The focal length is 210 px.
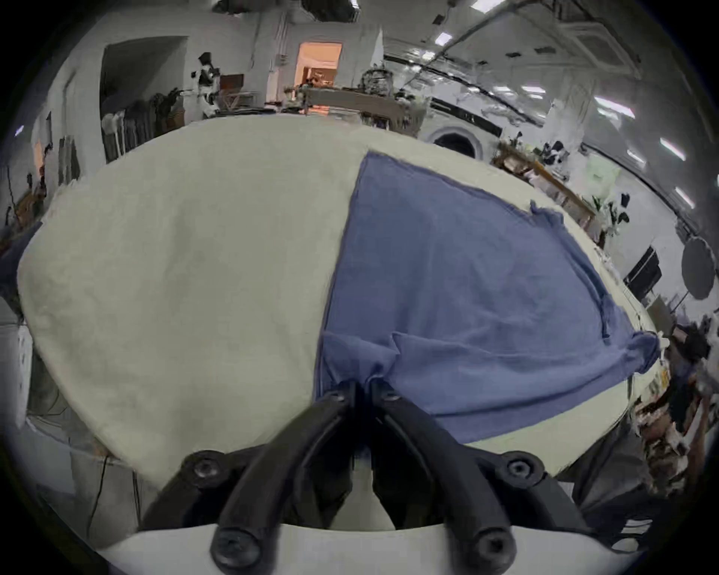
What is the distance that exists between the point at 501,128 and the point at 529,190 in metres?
0.770

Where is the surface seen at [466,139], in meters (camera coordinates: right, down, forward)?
(0.765, -1.063, 1.161)

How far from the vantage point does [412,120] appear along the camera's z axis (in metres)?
1.222

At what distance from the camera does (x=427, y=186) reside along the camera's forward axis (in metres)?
0.301

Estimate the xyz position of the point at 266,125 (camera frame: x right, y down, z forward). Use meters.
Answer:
(-0.271, -0.471, 0.461)

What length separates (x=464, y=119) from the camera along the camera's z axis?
40.99 inches

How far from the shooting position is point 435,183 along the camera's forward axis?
316 mm

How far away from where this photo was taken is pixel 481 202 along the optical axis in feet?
1.075

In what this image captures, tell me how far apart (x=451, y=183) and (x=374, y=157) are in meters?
0.146

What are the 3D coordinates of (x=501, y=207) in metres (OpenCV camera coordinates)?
(0.282, -0.162, 0.346)

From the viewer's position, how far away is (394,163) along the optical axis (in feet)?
1.047

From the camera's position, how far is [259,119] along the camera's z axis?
53.2cm

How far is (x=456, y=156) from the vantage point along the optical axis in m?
0.678

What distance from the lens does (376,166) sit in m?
0.301
